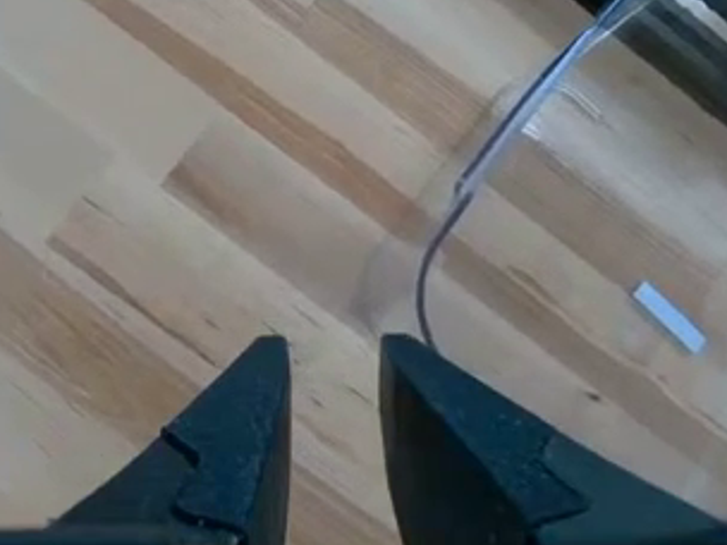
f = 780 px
How far away from the viewer does the spot at <414, 87> sit?
Options: 564 mm | 346 mm
Answer: 346 mm
What's the depth of the spot at <589, 512> in this frame?
Options: 15 mm | 63 mm | 8 mm | 31 mm
Answer: 63 mm
How far apart are the spot at <431, 170> and the spot at <467, 366> in real space, point to point?
Options: 87 mm | 187 mm | 41 mm | 19 mm
Answer: 87 mm
Work out whether the spot at <615, 443> or the spot at <120, 161> is the more distant one.
Options: the spot at <615, 443> | the spot at <120, 161>
Answer: the spot at <615, 443>
Depth to the spot at <431, 170>, please.
Options: 347 mm | 59 mm | 106 mm | 192 mm
Answer: 347 mm
